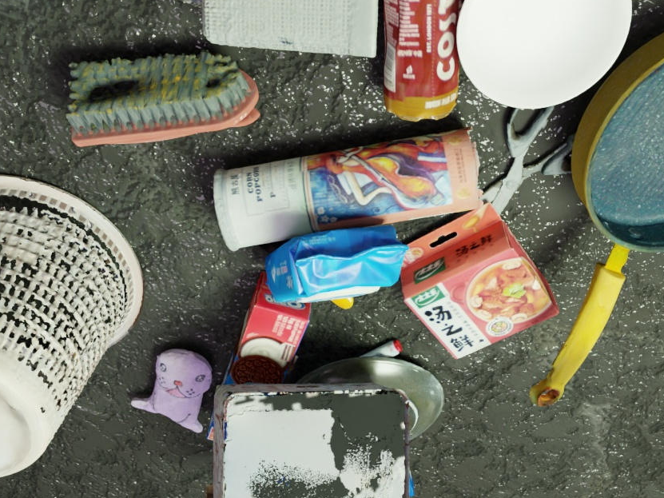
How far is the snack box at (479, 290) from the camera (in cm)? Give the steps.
Edge pixels: (414, 313), (528, 255)
Physical size across the line of sight: about 12.0 cm
Size in the image = sqrt((528 - 414)^2 + (313 - 255)^2) = 128 px
Focal length: about 730 px
Distance from the camera = focal length * physical size / size in the image = 730 * 12.0 / 128 = 68.4 cm
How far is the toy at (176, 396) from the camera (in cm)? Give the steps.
Edge pixels: (131, 401), (202, 430)
Physical size across the line of sight: about 8.2 cm
Size in the image = sqrt((202 - 131)^2 + (430 - 401)^2) = 77 px
Distance from the camera = focal length * physical size / size in the image = 730 * 8.2 / 77 = 77.7 cm
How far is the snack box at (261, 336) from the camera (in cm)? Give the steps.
Edge pixels: (265, 272), (227, 385)
Physical size across the line of sight: about 12.2 cm
Size in the image = sqrt((265 - 227)^2 + (385 - 272)^2) = 119 px
Distance from the camera = focal length * physical size / size in the image = 730 * 12.2 / 119 = 74.8 cm
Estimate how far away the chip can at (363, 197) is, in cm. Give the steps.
Edge pixels: (215, 212), (477, 168)
Physical size across the line of sight: about 22.3 cm
Size in the image = sqrt((477 - 215)^2 + (212 - 168)^2) = 266 px
Distance from the camera = focal length * physical size / size in the image = 730 * 22.3 / 266 = 61.2 cm
